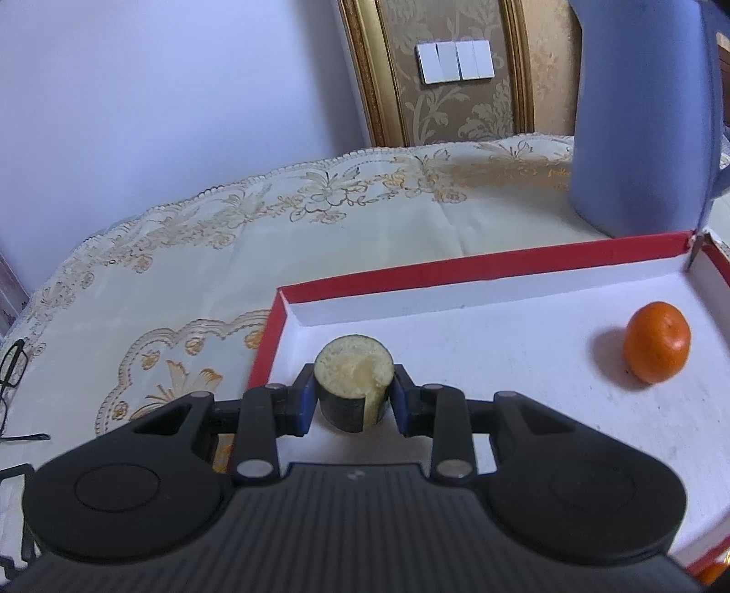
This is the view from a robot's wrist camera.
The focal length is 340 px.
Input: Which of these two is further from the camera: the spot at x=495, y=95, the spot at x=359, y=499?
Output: the spot at x=495, y=95
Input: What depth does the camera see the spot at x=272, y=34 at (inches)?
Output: 22.4 inches
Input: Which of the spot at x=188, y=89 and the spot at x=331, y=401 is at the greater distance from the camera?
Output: the spot at x=188, y=89
